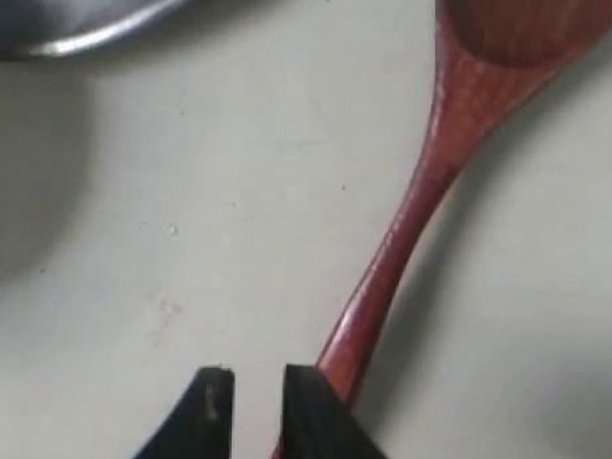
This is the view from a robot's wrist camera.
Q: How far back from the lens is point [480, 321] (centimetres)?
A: It's 16.3 centimetres away.
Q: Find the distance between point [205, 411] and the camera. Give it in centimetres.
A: Roughly 9.5 centimetres.
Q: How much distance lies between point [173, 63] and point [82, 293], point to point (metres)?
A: Close to 0.072 metres.
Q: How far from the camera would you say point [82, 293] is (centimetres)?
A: It's roughly 19.3 centimetres from the lens.
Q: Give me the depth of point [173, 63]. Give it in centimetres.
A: It's roughly 18.0 centimetres from the lens.
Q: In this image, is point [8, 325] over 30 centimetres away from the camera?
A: No
